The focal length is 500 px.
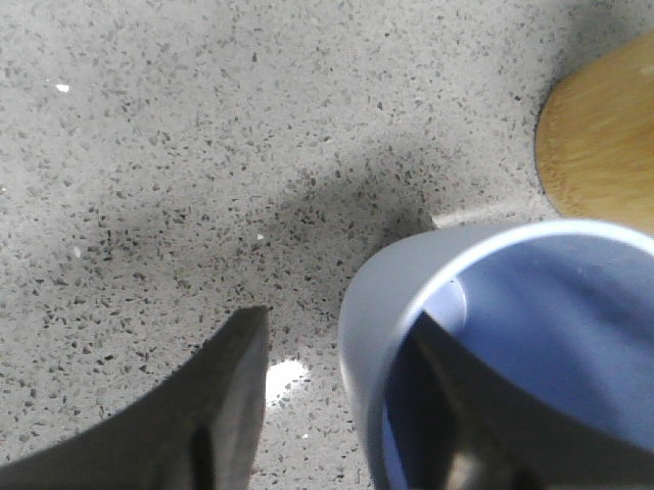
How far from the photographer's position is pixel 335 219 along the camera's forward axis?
19.8 centimetres

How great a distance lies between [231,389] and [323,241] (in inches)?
4.49

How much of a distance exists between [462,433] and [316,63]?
157 millimetres

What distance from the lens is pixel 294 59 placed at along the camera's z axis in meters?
0.198

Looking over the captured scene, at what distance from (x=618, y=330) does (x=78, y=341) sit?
0.560 feet

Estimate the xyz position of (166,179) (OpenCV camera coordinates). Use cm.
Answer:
(-6.0, -1.6, 18.7)

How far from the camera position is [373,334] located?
0.347 feet

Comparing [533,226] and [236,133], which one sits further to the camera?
[236,133]

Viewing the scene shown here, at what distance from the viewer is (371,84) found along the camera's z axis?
0.203m

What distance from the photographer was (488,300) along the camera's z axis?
0.182 metres

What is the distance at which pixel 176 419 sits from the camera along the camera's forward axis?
7.2 cm

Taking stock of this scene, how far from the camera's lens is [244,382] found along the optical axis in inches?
3.69

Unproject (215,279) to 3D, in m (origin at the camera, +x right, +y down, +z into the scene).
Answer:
(-0.042, 0.021, 0.188)

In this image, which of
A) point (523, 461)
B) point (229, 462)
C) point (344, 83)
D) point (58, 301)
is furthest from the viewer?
point (344, 83)

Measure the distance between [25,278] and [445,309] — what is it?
0.153 m

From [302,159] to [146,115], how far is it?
6.0 cm

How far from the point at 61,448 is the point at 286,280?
129mm

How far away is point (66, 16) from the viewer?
183mm

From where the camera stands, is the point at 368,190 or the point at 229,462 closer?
the point at 229,462

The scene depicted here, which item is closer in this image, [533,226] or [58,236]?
[533,226]

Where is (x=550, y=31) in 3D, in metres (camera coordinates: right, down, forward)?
(0.096, -0.083, 0.219)

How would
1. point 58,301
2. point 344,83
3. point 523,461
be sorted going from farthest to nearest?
point 344,83, point 58,301, point 523,461

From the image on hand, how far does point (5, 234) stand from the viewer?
17.6 cm
